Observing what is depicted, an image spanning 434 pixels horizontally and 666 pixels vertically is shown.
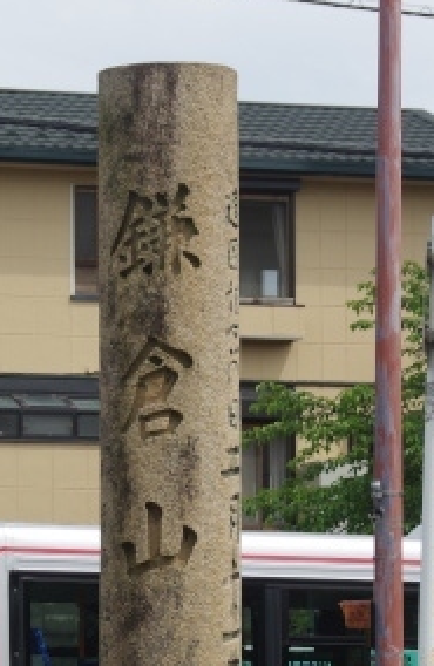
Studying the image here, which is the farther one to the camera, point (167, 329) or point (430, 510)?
point (167, 329)

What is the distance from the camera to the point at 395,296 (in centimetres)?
2039

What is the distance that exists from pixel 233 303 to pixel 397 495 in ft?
23.2

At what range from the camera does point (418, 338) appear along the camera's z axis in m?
29.8

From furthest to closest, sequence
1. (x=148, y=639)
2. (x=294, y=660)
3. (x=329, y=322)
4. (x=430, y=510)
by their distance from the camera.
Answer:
(x=329, y=322), (x=294, y=660), (x=148, y=639), (x=430, y=510)

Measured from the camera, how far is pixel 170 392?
12883 millimetres

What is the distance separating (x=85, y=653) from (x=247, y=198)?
615 inches

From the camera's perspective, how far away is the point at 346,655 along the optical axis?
2267cm

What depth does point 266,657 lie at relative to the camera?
2242cm

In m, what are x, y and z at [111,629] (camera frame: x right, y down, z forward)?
(-0.54, 1.51, 12.78)

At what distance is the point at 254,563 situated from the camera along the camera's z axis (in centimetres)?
2247

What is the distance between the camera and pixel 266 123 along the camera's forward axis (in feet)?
126

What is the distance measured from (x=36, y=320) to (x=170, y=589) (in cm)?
2323

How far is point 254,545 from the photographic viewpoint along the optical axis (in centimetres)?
2267

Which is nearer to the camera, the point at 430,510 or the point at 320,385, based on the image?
the point at 430,510

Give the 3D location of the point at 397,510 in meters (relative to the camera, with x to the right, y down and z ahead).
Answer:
(1.43, 1.40, 20.00)

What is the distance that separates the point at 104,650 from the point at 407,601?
10.2m

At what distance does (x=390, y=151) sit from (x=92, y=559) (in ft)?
14.6

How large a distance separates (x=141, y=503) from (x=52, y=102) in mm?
26408

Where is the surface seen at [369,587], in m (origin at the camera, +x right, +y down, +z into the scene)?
(1.39, 2.32, 22.93)

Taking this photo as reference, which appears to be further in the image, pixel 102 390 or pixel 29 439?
pixel 29 439

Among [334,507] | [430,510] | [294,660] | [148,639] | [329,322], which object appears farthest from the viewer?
[329,322]

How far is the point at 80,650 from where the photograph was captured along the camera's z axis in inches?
853
